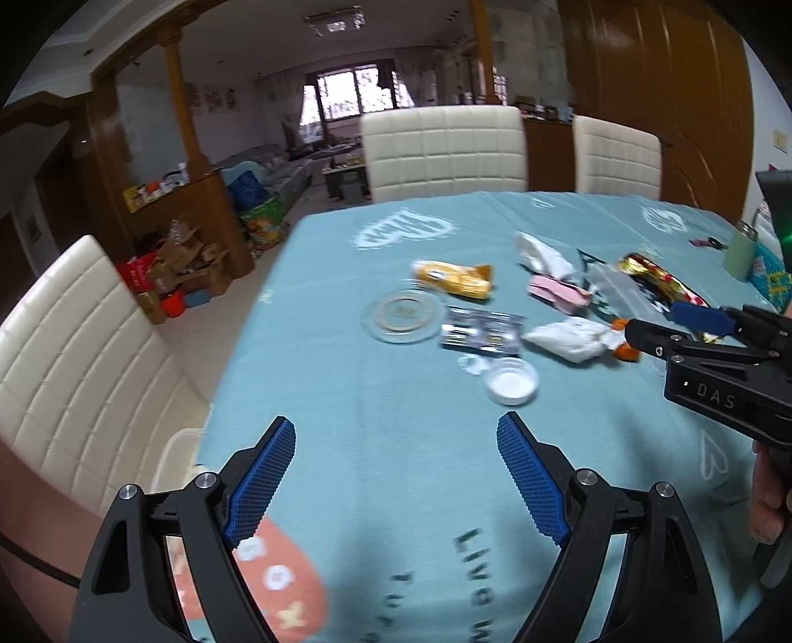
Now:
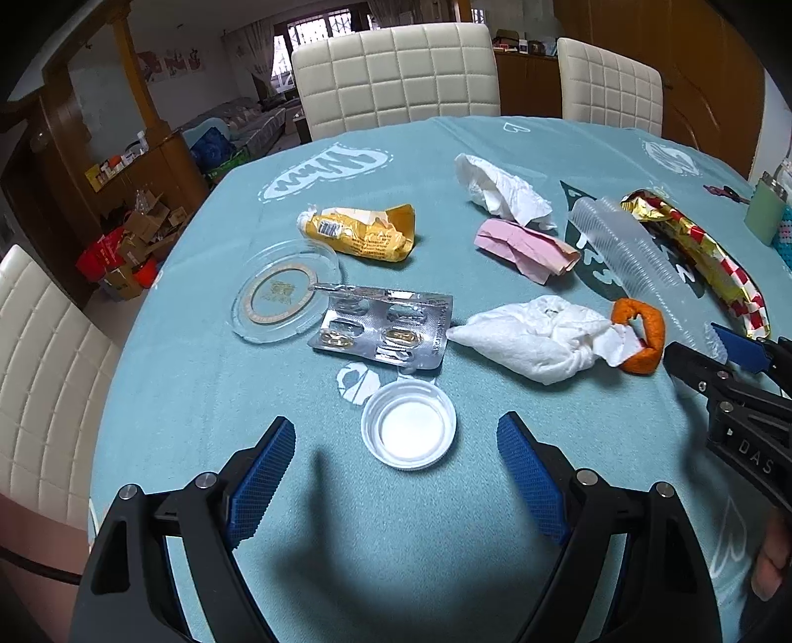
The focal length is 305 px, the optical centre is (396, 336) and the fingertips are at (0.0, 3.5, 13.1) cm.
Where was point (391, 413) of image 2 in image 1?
[500, 376]
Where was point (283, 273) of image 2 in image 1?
[401, 301]
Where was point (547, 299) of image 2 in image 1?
[574, 319]
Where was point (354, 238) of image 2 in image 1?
[455, 282]
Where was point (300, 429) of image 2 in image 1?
[442, 389]
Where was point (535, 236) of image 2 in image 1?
[565, 285]
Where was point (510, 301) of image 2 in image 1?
[553, 321]
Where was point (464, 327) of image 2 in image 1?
[530, 333]
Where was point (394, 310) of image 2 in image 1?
[488, 324]
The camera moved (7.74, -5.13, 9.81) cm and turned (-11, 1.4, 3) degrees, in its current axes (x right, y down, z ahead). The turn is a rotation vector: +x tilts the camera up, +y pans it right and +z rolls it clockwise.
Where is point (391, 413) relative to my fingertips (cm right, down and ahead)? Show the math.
In image 1: (500, 376)
Lens distortion: small
Without the rotation = (500, 376) rotated by (11, -1.4, -3) degrees = (492, 312)
Disparity in x = 492 - 391 = 101 px
Pixels from centre = 492 - 396 = 96 px
Depth = (focal length × move right - pixels from centre × move ahead) / disparity = (305 × 7.74 - 96 × 9.81) / 101 = (2360.7 - 941.76) / 101 = 1418.94 / 101 = 14.0 cm
Right of the camera = (x - centre x) × depth / focal length = (391 - 396) × 14.0 / 305 = -0.2 cm
Down from the camera = (y - centre y) × depth / focal length = (413 - 336) × 14.0 / 305 = 3.5 cm
Offset = (right, down, depth) - fingertips = (-0.2, 3.5, 14.0) - (0.0, 3.5, 13.1) = (-0.2, 0.0, 0.9) cm
Between the fingers? maybe
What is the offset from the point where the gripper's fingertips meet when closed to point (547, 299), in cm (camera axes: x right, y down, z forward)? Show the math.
In image 1: (574, 319)
Lens distortion: large, but it has little effect on this depth
Without the rotation = (574, 319) rotated by (11, -1.4, -3) degrees = (567, 250)
Disparity in y = 250 - 299 = -49 px
Pixels from centre = 250 - 336 = -86 px
Depth = (focal length × move down - pixels from centre × move ahead) / disparity = (305 × (-5.13) - (-86) × 9.81) / (-49) = (-1564.65 - (-843.66)) / (-49) = -720.99 / (-49) = 14.7 cm
Right of the camera ≈ 8.1 cm
Down from the camera ≈ -1.9 cm
Offset = (right, down, depth) - fingertips = (8.1, -1.9, 14.7) - (0.0, 3.5, 13.1) = (8.1, -5.4, 1.6) cm
Between the fingers? no
